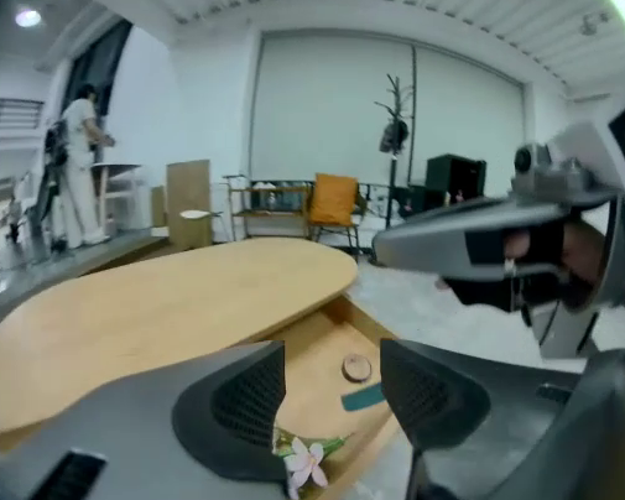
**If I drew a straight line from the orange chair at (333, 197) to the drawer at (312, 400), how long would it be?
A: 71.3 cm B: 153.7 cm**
B

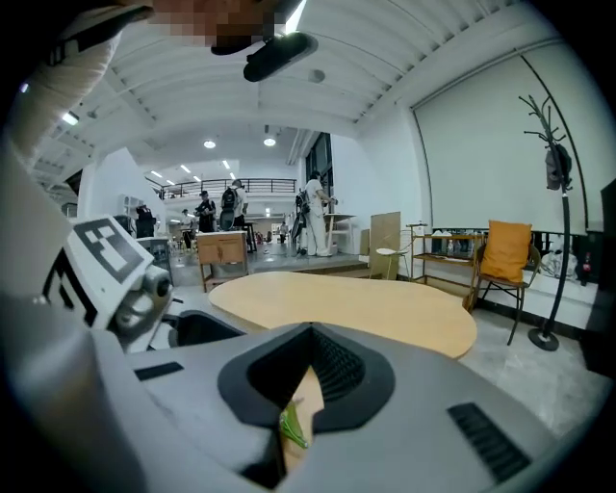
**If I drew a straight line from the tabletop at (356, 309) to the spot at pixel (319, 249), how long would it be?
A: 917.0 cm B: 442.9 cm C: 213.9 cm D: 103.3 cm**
C

